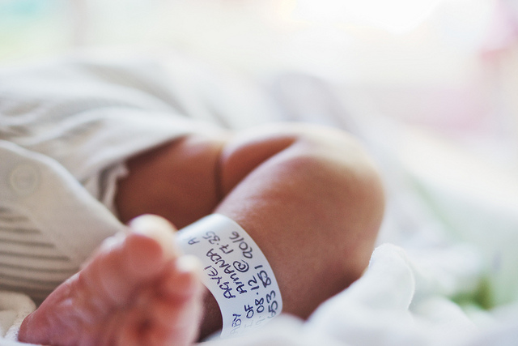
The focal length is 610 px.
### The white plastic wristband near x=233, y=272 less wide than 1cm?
No

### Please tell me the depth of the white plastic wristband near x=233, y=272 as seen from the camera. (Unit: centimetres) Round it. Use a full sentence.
The white plastic wristband near x=233, y=272 appears at a camera distance of 20cm.

